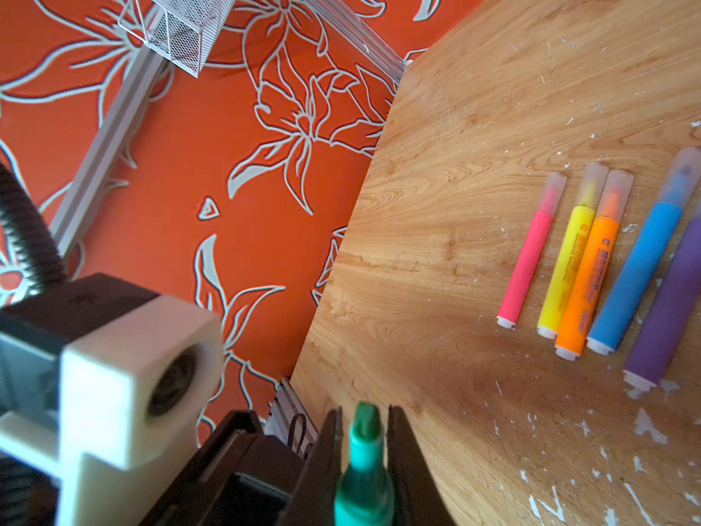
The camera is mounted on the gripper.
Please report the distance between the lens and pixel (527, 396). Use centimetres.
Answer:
21.9 cm.
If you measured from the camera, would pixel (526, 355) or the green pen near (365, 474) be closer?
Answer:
The green pen near (365, 474).
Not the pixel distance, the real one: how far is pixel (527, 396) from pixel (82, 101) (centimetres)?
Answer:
70.0 cm.
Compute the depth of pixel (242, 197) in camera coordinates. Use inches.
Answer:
23.3 in.
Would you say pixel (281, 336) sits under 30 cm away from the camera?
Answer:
No.
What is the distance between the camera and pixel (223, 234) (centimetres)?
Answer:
58.0 cm.
